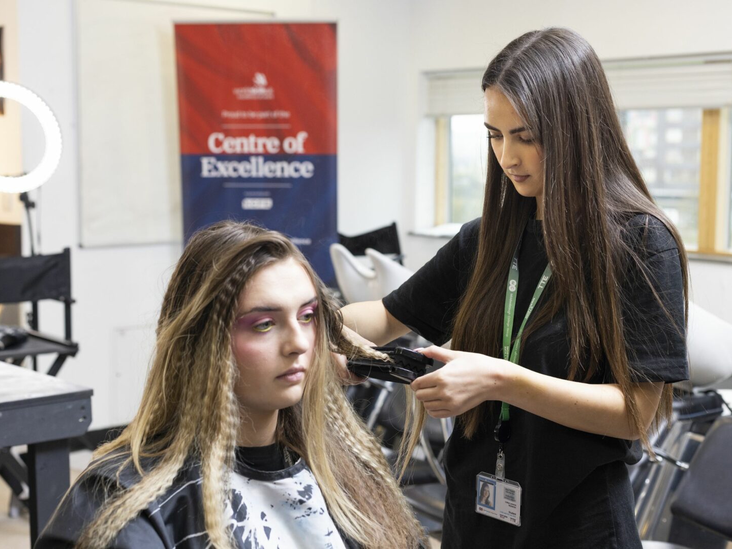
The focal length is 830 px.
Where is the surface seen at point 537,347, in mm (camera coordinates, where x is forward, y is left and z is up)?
(1299, -269, -115)

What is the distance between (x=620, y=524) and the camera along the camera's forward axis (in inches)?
49.6

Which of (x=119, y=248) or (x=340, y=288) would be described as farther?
(x=119, y=248)

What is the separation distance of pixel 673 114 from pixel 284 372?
3.77 meters

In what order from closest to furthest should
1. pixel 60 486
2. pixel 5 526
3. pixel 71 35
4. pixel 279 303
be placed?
pixel 279 303 < pixel 60 486 < pixel 5 526 < pixel 71 35

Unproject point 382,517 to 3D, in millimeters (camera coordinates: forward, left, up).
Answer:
(1266, -24, -371)

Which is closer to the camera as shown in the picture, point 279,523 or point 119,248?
point 279,523

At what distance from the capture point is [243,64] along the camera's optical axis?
4224mm

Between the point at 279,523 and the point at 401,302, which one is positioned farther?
the point at 401,302

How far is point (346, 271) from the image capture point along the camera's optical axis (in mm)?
3418

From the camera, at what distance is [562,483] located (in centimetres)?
126

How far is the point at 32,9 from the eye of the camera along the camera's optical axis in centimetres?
393

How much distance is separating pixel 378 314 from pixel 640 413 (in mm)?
519

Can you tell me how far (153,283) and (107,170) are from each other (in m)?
0.64

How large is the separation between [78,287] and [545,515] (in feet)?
11.1

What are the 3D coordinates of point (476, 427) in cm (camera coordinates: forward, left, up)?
(137, -18, -25)

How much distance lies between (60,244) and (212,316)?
3359 mm

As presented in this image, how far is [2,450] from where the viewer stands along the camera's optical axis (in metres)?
3.00

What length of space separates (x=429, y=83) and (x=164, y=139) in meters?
1.81

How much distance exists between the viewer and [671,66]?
13.6 feet

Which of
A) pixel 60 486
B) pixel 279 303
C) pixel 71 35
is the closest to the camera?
pixel 279 303

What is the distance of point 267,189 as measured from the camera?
14.1 ft

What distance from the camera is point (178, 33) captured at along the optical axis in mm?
4147
